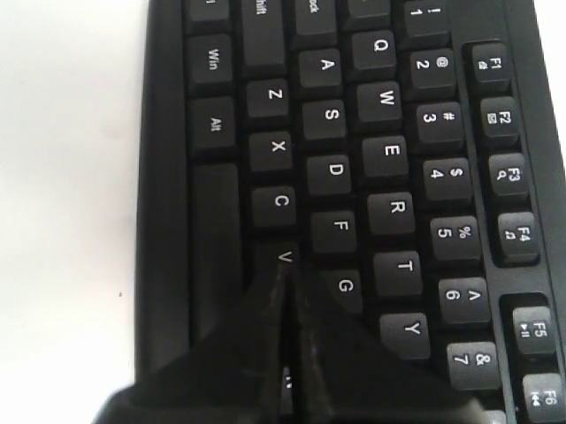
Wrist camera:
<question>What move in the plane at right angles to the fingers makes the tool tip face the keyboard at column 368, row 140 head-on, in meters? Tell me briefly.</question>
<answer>Just 0.028 m to the right and 0.039 m up.</answer>
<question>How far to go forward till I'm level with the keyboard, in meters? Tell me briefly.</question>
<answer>Roughly 0.042 m ahead of the tips.</answer>
